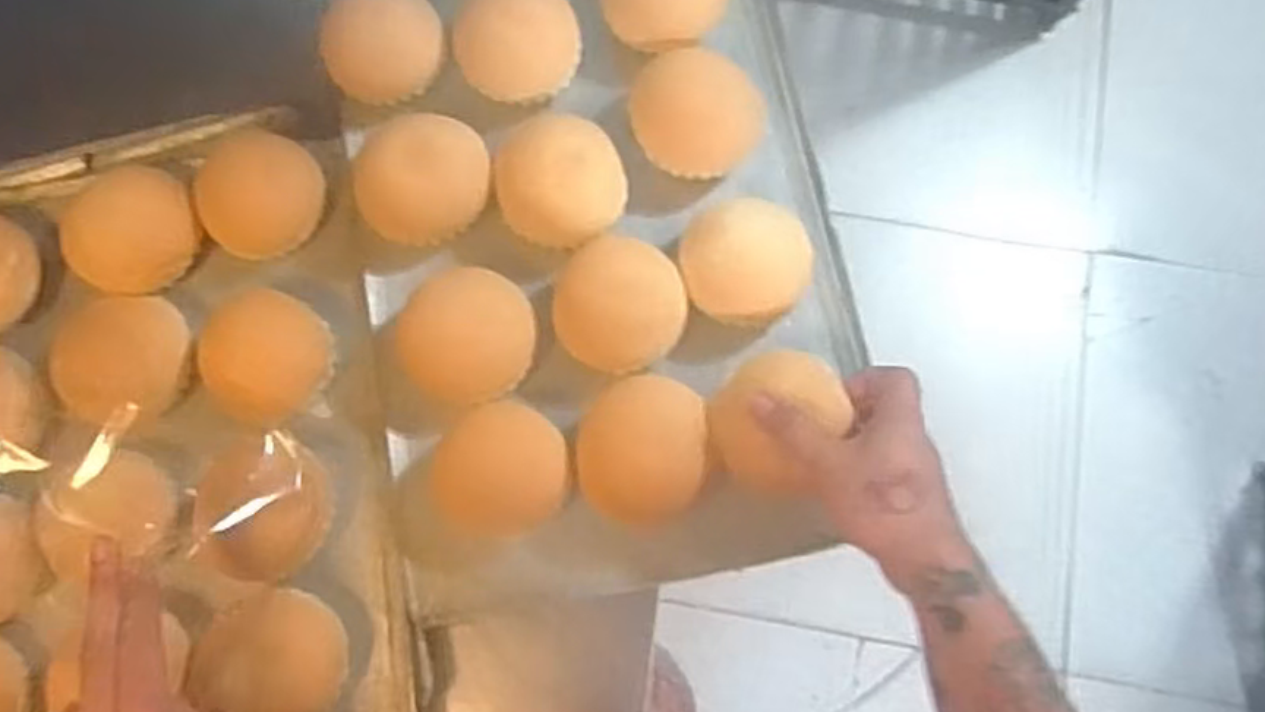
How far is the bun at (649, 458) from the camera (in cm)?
66.6
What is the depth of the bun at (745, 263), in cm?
71.0
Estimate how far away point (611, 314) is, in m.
0.668
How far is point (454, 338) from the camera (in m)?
0.667
